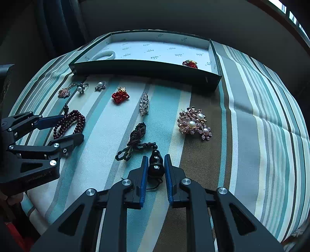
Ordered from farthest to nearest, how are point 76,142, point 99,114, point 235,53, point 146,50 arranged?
point 235,53
point 146,50
point 99,114
point 76,142

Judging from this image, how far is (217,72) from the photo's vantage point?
0.169 m

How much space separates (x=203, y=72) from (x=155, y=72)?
0.077 meters

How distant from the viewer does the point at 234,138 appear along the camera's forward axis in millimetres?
138

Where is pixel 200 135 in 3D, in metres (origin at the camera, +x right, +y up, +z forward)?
(0.057, -0.006, 0.143)

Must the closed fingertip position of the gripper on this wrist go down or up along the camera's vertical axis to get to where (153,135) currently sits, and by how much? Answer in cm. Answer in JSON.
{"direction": "up", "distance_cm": 3.0}

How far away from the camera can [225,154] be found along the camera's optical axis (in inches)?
5.11

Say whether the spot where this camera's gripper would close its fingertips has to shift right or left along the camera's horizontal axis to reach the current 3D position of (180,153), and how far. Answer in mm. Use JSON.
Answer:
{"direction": "right", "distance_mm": 27}

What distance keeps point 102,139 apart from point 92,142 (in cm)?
1.5

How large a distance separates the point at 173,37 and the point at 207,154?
13.25 inches

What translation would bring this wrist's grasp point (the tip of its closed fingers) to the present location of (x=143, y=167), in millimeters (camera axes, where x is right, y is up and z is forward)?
(-12, 3, -29)

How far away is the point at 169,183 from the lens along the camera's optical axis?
81 millimetres

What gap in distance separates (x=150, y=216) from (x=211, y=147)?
10.8cm

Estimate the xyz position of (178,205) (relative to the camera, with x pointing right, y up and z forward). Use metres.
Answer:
(0.015, -0.049, 0.066)

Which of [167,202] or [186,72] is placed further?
[186,72]

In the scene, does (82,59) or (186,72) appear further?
(82,59)

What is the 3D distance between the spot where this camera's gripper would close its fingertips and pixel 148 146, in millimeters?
21

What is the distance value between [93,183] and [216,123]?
178 mm

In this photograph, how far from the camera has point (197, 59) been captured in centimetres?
23.2

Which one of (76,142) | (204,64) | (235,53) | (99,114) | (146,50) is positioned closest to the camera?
(76,142)

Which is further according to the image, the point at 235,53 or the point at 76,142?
the point at 235,53

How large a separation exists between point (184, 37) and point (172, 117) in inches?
11.13

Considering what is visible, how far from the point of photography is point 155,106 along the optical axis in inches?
6.54

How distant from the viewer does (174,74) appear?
0.583 ft

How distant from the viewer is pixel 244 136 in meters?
0.140

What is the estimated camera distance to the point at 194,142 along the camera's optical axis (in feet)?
0.456

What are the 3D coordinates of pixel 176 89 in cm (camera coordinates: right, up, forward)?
(3.2, 6.6, 18.2)
